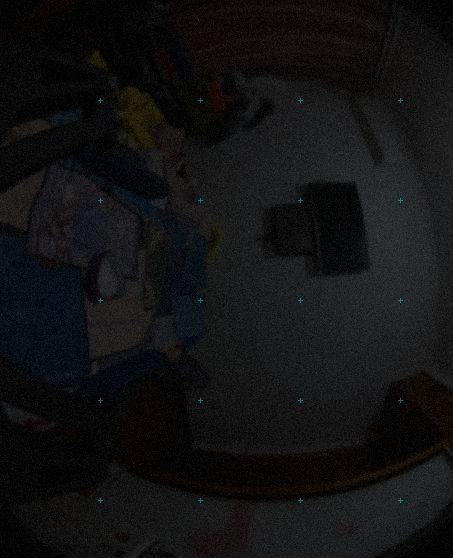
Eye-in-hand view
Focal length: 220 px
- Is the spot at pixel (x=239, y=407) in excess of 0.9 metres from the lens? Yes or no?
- Yes
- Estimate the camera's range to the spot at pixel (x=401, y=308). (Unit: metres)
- 1.36 metres
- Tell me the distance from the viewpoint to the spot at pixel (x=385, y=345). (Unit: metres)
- 1.38 metres
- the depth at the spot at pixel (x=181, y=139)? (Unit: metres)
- 1.17 metres
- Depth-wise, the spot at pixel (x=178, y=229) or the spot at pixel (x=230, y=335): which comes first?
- The spot at pixel (x=178, y=229)
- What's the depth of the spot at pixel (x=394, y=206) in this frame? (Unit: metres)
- 1.40 metres
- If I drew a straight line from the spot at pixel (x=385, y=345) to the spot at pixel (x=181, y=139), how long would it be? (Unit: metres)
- 2.23 metres
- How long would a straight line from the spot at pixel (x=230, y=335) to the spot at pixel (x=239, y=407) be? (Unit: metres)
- 0.71 metres
